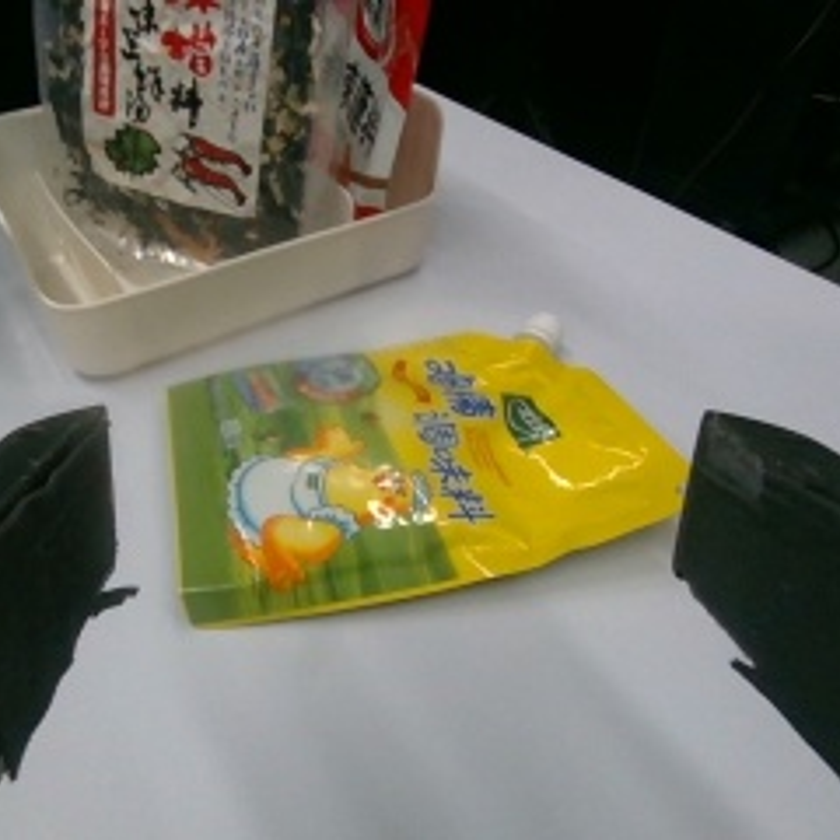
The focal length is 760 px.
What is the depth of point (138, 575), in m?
0.296
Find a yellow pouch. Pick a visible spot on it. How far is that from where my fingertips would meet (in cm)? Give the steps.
Where the fingertips would meet: at (380, 463), depth ≈ 11.2 cm
Yellow pouch: at (397, 474), depth ≈ 30.3 cm
Ahead = object depth − fingertip depth = 30.3 − 11.2 = 19.1 cm
Right of the fingertips ≈ 2.2 cm
Down from the fingertips ≈ 1.5 cm
Straight-line distance = √(ahead² + right² + down²) = √(19.1² + 2.2² + 1.5²) = 19.3 cm
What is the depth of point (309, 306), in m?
0.419
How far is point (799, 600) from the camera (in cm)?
7.2
